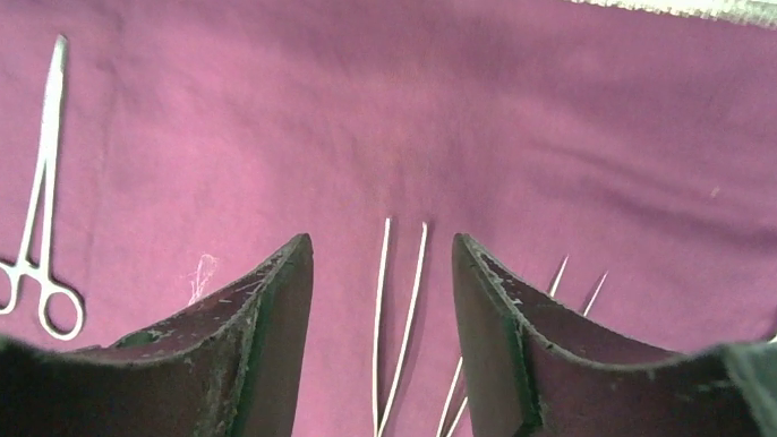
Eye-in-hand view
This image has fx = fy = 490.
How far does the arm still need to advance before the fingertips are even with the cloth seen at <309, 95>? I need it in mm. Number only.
90
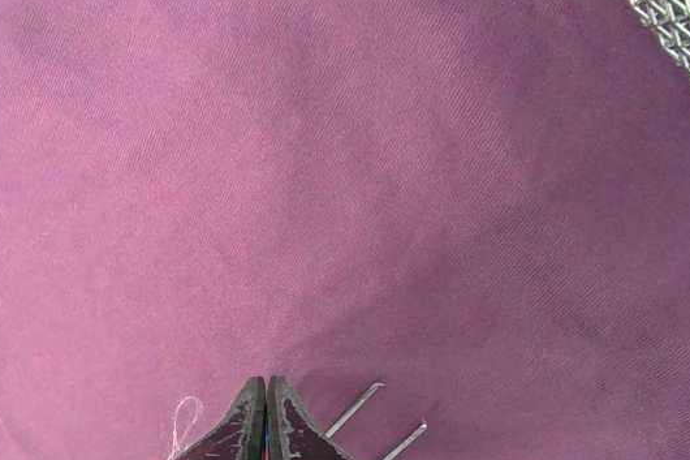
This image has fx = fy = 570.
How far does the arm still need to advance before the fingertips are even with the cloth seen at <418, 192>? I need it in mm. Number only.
29
